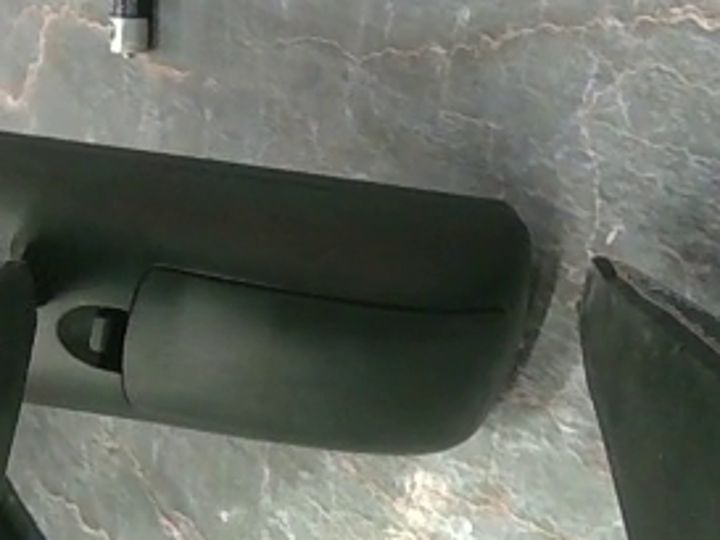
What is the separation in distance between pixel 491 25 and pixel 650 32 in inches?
1.22

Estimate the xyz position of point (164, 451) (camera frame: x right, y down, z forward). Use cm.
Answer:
(-5.3, 4.8, 28.2)

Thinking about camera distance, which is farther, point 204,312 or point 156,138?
point 156,138

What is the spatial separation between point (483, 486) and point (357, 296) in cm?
5.7

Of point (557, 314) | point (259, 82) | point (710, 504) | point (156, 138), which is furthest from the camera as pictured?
point (156, 138)

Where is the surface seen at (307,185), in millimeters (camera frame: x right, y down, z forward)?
(-8, -13, 161)

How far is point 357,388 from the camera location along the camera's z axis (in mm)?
160

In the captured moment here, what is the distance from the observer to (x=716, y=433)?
10.5cm

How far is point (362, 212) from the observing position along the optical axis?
0.159m

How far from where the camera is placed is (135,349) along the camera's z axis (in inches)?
6.11

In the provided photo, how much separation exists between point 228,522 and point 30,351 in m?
0.124

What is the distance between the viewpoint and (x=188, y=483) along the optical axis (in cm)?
27.6

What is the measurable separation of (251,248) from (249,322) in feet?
0.036

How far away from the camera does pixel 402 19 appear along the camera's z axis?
189 mm

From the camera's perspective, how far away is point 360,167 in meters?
0.205

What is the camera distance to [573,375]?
0.174 meters

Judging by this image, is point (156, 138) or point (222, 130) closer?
point (222, 130)

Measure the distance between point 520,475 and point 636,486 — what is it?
0.057 m

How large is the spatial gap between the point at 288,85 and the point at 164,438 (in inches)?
4.41

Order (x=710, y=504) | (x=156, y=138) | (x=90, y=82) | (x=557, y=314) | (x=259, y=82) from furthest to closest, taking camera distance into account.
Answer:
(x=90, y=82) > (x=156, y=138) > (x=259, y=82) > (x=557, y=314) > (x=710, y=504)

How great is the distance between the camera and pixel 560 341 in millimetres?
175

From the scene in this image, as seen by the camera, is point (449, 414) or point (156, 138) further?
point (156, 138)

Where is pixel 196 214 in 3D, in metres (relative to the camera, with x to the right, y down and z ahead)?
(-0.024, -0.008, 0.152)
